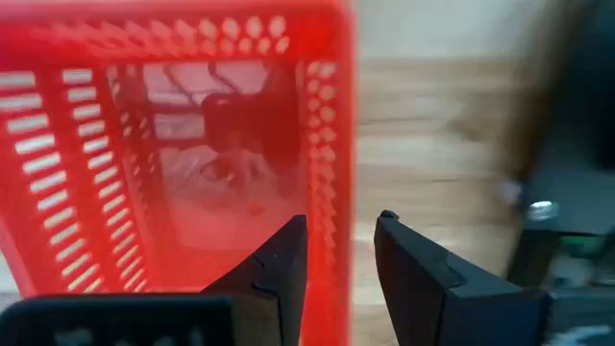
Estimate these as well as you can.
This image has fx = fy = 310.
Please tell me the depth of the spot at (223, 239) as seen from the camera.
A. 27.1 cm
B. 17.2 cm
B
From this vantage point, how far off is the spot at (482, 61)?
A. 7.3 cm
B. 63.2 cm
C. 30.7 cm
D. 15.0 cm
D
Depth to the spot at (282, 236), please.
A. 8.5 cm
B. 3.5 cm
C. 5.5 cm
A
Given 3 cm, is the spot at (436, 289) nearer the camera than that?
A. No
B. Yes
A
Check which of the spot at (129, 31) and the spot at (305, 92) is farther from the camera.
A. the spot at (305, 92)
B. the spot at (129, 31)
A
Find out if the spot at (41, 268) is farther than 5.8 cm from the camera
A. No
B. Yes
B
